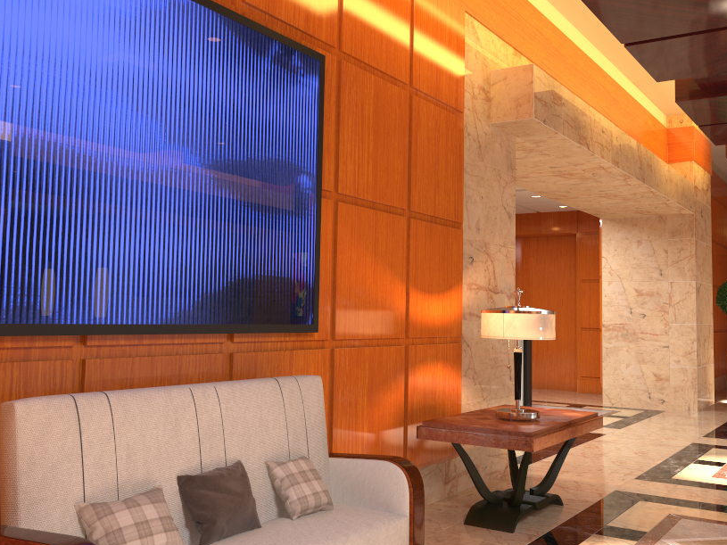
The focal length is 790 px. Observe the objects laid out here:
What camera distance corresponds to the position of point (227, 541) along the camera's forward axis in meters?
2.87

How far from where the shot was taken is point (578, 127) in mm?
6848

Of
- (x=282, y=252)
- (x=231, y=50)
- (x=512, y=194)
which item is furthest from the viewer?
(x=512, y=194)

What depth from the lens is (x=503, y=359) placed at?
6288 millimetres

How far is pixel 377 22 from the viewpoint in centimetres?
468

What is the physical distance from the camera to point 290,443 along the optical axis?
344 centimetres

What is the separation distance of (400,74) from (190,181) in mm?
2047

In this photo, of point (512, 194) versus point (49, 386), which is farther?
point (512, 194)

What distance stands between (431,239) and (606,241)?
23.8ft

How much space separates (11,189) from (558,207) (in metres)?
10.4

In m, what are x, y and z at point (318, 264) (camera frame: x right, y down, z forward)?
(-0.23, -0.04, 4.06)

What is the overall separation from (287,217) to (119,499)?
5.36 ft

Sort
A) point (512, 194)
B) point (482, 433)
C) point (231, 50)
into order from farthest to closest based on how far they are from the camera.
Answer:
point (512, 194)
point (482, 433)
point (231, 50)

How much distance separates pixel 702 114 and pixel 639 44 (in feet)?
7.78

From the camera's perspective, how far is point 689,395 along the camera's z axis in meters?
11.0

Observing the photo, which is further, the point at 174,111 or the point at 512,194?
the point at 512,194

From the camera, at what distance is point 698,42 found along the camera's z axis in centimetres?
579

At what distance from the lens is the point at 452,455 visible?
5470mm

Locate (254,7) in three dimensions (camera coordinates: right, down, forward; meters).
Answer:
(-0.52, -1.28, 3.77)

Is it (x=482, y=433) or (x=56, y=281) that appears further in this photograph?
(x=482, y=433)

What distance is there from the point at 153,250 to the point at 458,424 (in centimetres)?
225

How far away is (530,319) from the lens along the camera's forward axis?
15.4 feet

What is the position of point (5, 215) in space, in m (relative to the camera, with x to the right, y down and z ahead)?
(-1.19, -0.19, 2.61)
